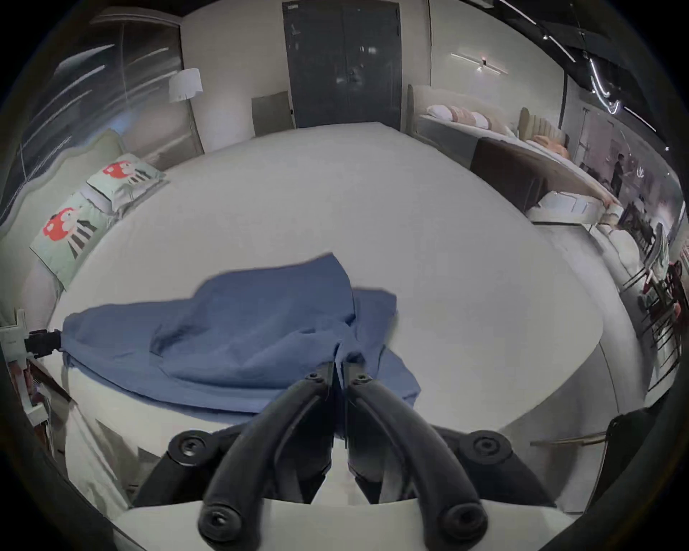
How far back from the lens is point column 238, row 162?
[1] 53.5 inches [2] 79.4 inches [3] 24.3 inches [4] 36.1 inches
3
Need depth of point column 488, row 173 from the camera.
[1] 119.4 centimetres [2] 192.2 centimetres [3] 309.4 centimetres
1
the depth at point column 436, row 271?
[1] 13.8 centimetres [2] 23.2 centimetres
2
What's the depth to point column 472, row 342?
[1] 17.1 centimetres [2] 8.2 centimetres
1
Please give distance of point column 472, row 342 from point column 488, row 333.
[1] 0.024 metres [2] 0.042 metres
1
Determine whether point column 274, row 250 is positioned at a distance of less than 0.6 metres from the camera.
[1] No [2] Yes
2
